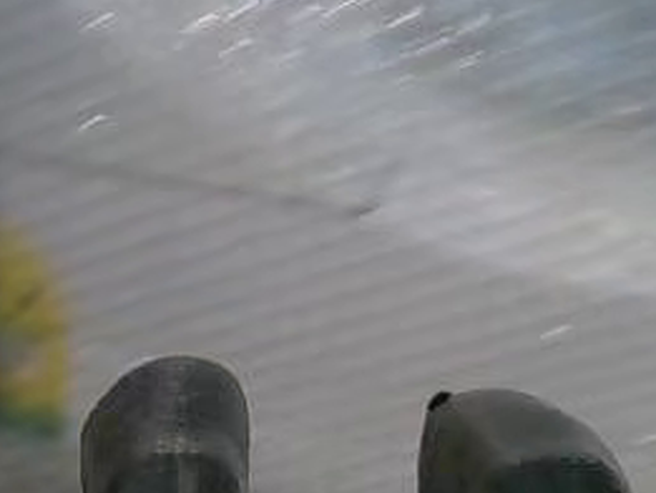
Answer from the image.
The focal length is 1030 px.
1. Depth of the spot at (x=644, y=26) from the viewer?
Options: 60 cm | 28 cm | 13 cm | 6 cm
28 cm
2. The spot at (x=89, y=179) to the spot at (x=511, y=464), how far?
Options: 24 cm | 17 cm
24 cm
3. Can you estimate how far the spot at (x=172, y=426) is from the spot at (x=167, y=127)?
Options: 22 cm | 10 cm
22 cm
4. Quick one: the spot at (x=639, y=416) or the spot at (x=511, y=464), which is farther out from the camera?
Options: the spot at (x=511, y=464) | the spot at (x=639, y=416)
the spot at (x=639, y=416)
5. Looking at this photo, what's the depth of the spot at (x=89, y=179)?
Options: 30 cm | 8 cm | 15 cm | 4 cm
30 cm
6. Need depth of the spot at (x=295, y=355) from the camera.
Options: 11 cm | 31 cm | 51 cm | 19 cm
31 cm
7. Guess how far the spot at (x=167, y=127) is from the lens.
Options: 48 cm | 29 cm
29 cm
